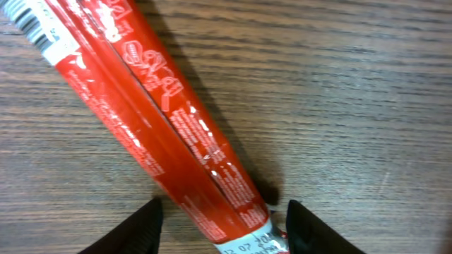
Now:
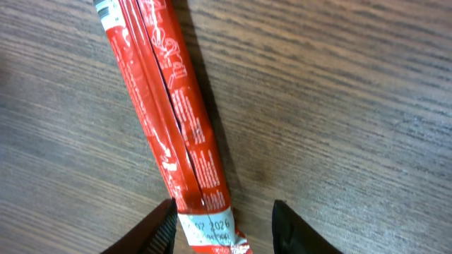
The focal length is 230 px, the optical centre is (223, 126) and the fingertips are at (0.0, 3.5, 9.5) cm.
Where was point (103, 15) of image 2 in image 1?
[43, 45]
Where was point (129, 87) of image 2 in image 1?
[113, 127]
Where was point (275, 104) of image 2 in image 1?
[285, 100]
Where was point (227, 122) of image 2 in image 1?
[237, 133]
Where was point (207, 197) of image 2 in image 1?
[246, 214]
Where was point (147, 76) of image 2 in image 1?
[132, 106]
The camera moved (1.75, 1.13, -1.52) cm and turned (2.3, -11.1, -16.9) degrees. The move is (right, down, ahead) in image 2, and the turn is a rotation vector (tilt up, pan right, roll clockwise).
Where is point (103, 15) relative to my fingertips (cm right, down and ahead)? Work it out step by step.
In image 1: (43, 45)
Lens distortion: small
Corrected for the turn = (43, 45) rotated by (-2.3, 11.1, 16.9) degrees = (133, 26)
Parallax in x = 133 - 103 = 30 px
Pixels from centre = 133 - 223 = -90 px
Depth = (focal length · move right - pixels from centre · move ahead) / parallax = (230 · 1.75 - (-90) · (-1.52)) / 30 = (402.5 - 136.8) / 30 = 265.7 / 30 = 8.9 cm
Right of the camera = (x - centre x) · depth / focal length = (103 - 223) · 8.9 / 230 = -4.6 cm
Down from the camera = (y - centre y) · depth / focal length = (15 - 126) · 8.9 / 230 = -4.3 cm
Offset = (right, down, depth) - fingertips = (-4.6, -4.3, 8.9) - (0.0, 3.5, 9.5) = (-4.6, -7.8, -0.6) cm
Between the fingers? no
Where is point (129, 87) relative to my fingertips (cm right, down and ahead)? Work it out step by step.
In image 1: (113, 127)
Lens distortion: small
Corrected for the turn = (113, 127) rotated by (-2.3, 11.1, 16.9) degrees = (166, 112)
Parallax in x = 166 - 129 = 37 px
Pixels from centre = 166 - 223 = -57 px
Depth = (focal length · move right - pixels from centre · move ahead) / parallax = (230 · 1.75 - (-57) · (-1.52)) / 37 = (402.5 - 86.64) / 37 = 315.86 / 37 = 8.5 cm
Right of the camera = (x - centre x) · depth / focal length = (129 - 223) · 8.5 / 230 = -3.5 cm
Down from the camera = (y - centre y) · depth / focal length = (87 - 126) · 8.5 / 230 = -1.4 cm
Offset = (right, down, depth) - fingertips = (-3.5, -1.4, 8.5) - (0.0, 3.5, 9.5) = (-3.5, -4.9, -1.0) cm
Between the fingers? no
